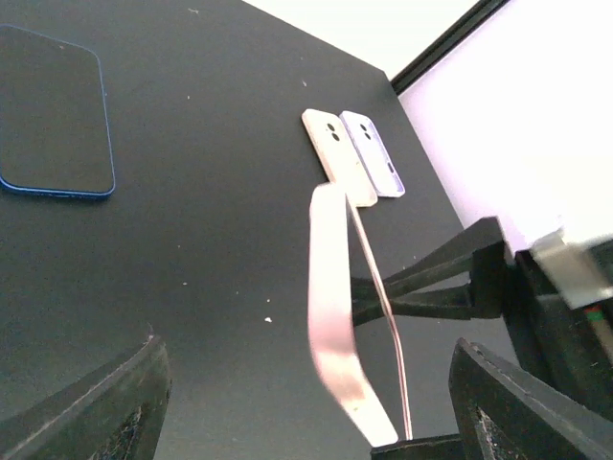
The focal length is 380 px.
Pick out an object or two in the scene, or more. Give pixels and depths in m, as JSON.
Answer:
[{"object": "dark phone", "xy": [53, 109], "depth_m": 0.282}, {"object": "case", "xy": [330, 317], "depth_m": 0.103}]

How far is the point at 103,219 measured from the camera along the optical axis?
10.86 inches

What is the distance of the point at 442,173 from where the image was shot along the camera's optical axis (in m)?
0.809

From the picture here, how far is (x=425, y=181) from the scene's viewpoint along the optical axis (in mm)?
693

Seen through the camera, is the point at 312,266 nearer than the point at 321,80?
Yes

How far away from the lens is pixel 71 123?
286mm

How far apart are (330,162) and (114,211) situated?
292mm

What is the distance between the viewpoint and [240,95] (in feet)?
1.485

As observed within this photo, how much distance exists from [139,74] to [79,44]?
0.053 metres

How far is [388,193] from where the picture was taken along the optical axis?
0.563m

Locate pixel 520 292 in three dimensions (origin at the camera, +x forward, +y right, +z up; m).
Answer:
(0.190, 0.109, -0.031)

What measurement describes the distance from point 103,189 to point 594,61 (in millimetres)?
761

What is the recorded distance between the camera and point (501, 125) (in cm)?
72.4

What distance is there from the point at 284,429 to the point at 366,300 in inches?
6.23

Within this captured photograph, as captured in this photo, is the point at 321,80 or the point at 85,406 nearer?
the point at 85,406

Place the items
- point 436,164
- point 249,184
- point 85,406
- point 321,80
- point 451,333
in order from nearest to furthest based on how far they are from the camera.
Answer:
point 85,406, point 249,184, point 451,333, point 321,80, point 436,164

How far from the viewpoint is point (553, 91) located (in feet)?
2.174

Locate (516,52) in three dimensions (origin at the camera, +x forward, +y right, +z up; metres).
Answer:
(0.703, 0.396, 0.341)
